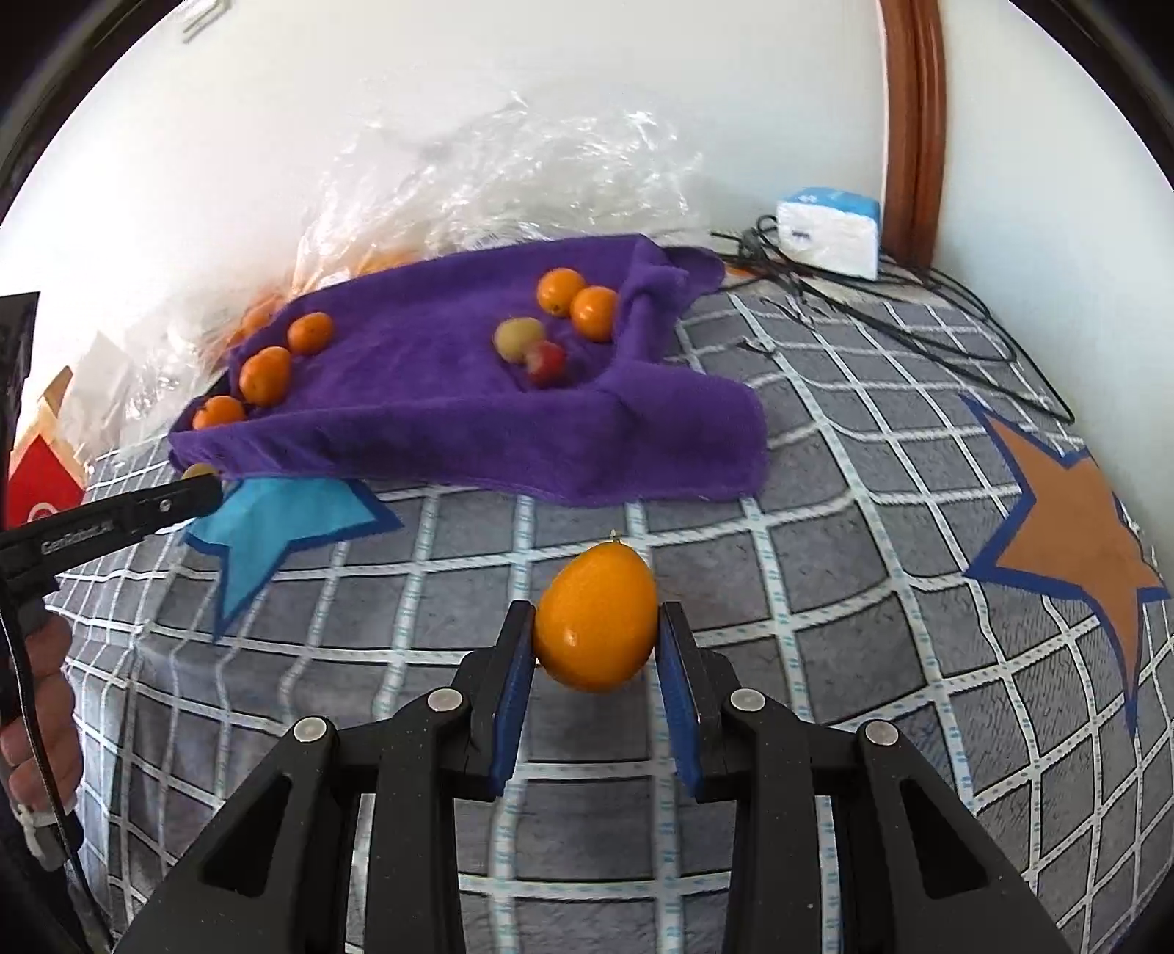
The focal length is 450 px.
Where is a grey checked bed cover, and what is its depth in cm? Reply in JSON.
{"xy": [808, 558], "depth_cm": 14.0}
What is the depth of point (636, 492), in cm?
16.9
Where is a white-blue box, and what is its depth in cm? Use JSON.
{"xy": [830, 228], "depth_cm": 28.2}
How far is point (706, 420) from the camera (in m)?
0.157
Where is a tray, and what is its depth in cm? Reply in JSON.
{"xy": [456, 448], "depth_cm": 17.7}
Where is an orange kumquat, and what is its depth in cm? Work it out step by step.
Pixel: (596, 624)
Edges: (535, 616), (657, 616)
Size in pixels = 657 - 535 = 122 px
True size ~ 3.0 cm
Distance from the camera = focal length * true size / size in pixels = 450 * 3.0 / 122 = 11.1 cm
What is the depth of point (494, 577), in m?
0.156
